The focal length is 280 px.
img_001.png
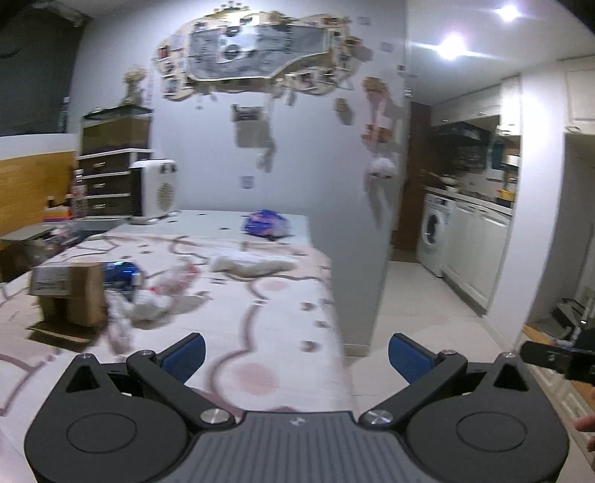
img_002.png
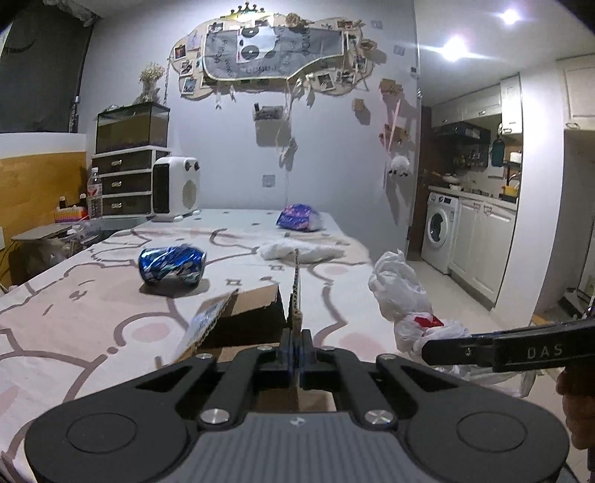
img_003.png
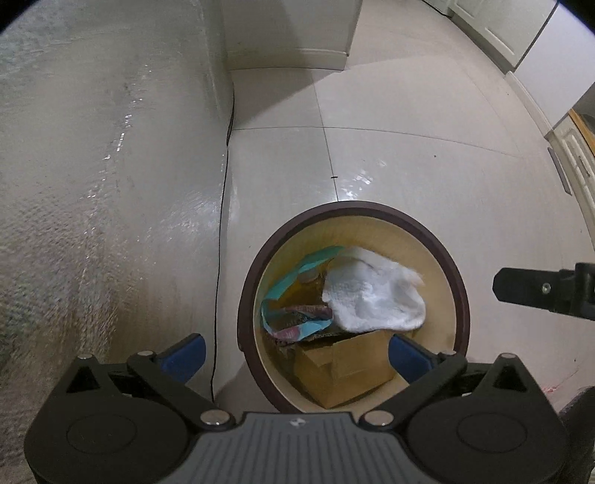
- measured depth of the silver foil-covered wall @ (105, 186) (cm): 15.7
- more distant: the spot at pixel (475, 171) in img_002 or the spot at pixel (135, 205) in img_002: spot at pixel (475, 171) in img_002
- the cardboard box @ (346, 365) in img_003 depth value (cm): 29.9
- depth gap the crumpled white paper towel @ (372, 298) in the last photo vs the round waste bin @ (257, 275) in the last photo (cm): 7.1
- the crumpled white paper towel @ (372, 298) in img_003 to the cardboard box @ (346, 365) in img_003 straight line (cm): 9.3
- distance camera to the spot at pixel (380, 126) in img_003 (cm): 68.1
